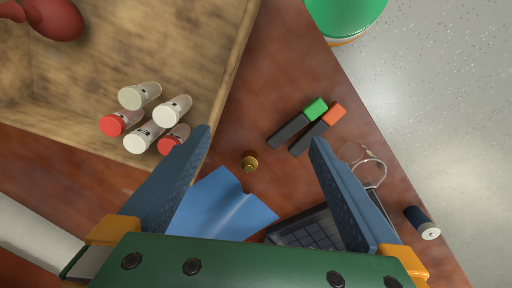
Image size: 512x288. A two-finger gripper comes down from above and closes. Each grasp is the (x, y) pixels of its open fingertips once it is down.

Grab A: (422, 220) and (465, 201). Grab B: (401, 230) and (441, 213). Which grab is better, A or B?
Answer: B

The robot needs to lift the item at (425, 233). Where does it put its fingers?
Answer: [[407, 228], [434, 215]]

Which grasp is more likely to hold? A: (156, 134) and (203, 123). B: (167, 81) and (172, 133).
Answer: B

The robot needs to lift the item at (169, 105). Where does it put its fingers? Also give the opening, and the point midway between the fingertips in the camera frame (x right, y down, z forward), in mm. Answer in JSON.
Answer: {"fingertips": [[160, 94], [187, 124]], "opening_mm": 52, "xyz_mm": [-114, -47, 287]}

